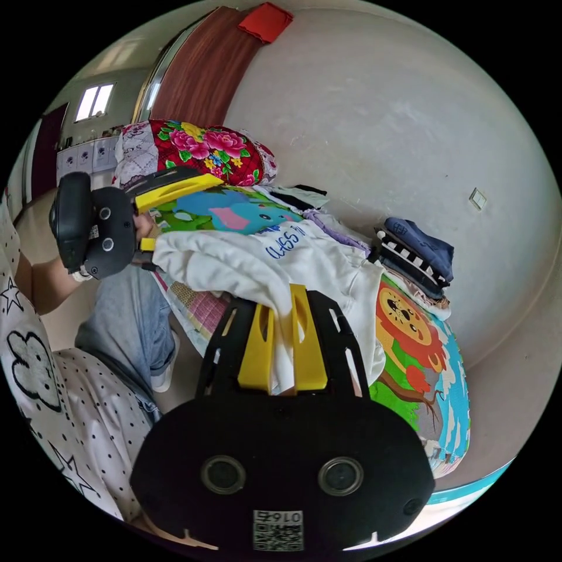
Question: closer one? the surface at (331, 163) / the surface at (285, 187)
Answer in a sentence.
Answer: The surface at (331, 163) sits closer.

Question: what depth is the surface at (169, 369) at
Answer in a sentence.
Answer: I'd say 661mm.

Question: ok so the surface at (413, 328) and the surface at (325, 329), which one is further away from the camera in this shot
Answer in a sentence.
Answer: The surface at (413, 328) is the more distant one.

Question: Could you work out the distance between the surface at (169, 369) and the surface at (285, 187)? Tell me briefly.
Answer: 1601mm

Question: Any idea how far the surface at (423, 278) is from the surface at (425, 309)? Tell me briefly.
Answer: Around 186mm, point to point.

